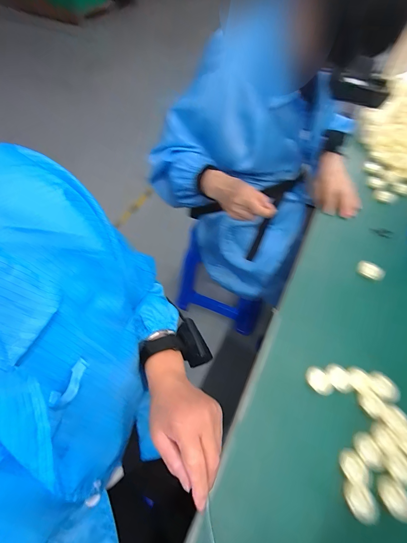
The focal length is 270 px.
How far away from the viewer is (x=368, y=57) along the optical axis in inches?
16.88

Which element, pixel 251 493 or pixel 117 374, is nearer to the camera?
pixel 117 374

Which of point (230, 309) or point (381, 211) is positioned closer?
point (381, 211)

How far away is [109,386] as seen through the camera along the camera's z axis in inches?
11.44

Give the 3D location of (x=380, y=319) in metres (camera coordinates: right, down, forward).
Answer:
(0.344, 0.094, 0.535)

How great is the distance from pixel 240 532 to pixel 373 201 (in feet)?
2.194

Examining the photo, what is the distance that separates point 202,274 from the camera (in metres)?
1.342

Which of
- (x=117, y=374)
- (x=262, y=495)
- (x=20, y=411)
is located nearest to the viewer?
(x=20, y=411)

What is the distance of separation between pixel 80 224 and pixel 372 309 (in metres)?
0.550

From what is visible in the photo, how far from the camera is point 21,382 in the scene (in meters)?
0.191

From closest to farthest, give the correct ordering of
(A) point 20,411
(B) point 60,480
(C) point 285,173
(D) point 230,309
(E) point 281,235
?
1. (A) point 20,411
2. (B) point 60,480
3. (C) point 285,173
4. (E) point 281,235
5. (D) point 230,309

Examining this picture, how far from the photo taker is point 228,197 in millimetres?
514

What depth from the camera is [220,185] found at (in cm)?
53.5

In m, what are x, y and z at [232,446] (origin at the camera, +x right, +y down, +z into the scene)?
(0.038, 0.229, 0.360)

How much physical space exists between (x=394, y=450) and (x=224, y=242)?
579 millimetres

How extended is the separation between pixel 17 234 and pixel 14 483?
0.632ft

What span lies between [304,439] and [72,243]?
36.9 cm

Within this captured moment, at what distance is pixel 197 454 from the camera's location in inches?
10.97

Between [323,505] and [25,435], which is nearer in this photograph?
[25,435]

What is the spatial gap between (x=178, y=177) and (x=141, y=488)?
63.9 cm

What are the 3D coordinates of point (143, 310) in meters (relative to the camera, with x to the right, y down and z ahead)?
(-0.086, 0.055, 0.392)

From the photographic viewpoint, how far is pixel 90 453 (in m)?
0.279

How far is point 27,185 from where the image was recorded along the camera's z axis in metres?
0.219
